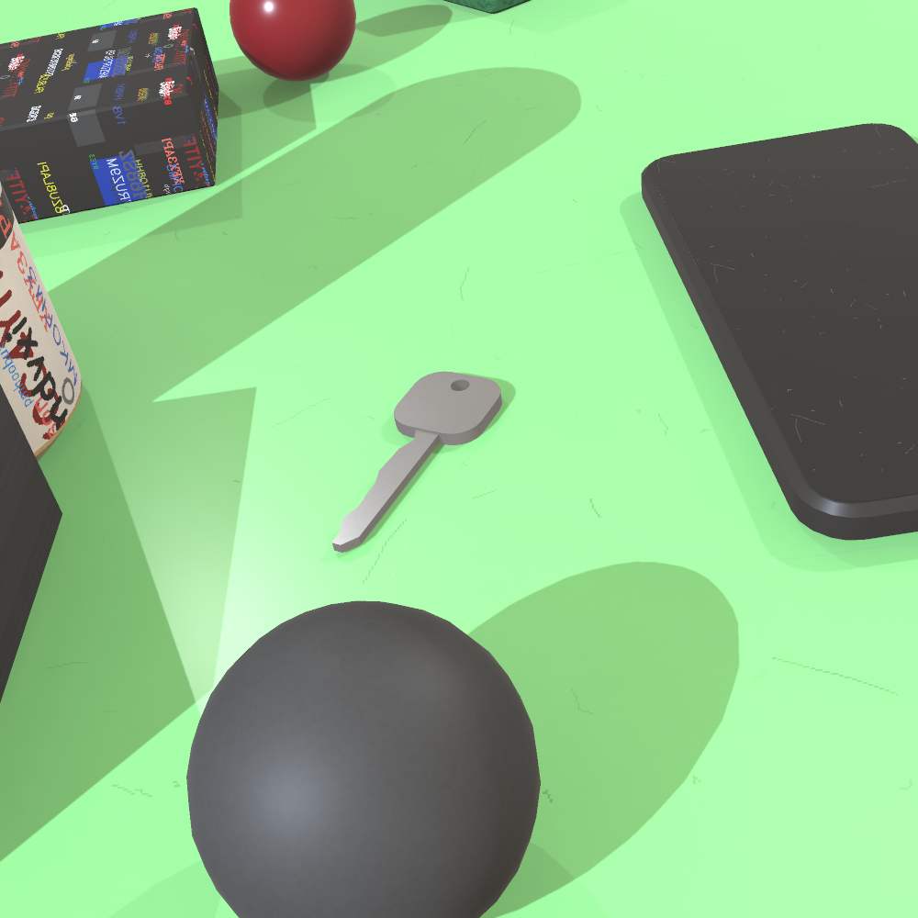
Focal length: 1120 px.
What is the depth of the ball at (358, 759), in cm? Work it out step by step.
Real span ≈ 4.0 cm
Opposite edges: (189, 759), (537, 759)
Span in the image = 537 − 189 = 348 px
Distance from the camera = focal length × real span / span in the image = 1120 × 4.0 / 348 = 12.9 cm
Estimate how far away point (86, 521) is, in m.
0.218
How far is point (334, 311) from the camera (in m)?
0.268
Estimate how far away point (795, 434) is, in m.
0.197
